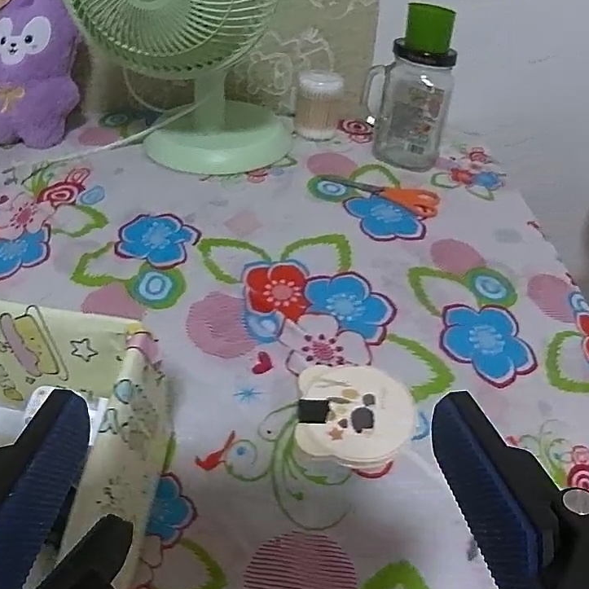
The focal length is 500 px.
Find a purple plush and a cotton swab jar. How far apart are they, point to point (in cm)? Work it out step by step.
Purple plush: at (32, 72), depth ≈ 52.1 cm
Cotton swab jar: at (318, 105), depth ≈ 57.3 cm
Gap across the image ≈ 34.2 cm
Depth gap = 57.3 - 52.1 = 5.2 cm
Distance = sqrt(gap across the image^2 + depth gap^2) = sqrt(34.2^2 + 5.2^2) = 34.6 cm
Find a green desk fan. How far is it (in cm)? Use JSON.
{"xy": [182, 15], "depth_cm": 38.2}
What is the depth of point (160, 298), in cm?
37.3
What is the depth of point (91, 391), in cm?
24.6
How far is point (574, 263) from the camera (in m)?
0.806
